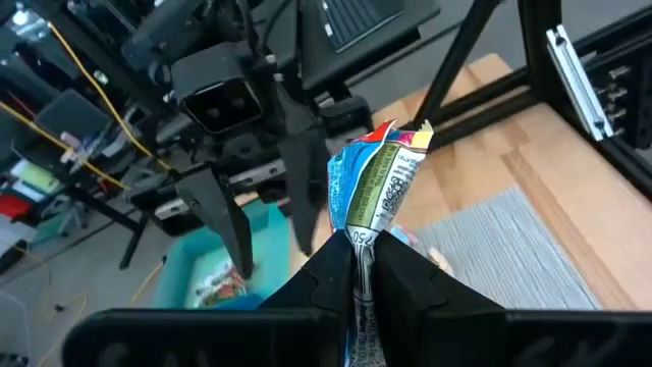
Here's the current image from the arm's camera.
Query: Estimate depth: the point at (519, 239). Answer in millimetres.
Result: ~396 millimetres
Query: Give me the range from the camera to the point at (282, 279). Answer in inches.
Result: ~21.1 inches
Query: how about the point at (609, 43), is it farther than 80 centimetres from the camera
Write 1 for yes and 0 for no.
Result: 0
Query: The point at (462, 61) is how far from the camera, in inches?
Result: ~17.3 inches
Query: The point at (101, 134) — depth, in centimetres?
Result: ~218.9 centimetres
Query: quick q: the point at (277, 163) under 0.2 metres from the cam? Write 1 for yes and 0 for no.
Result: 0
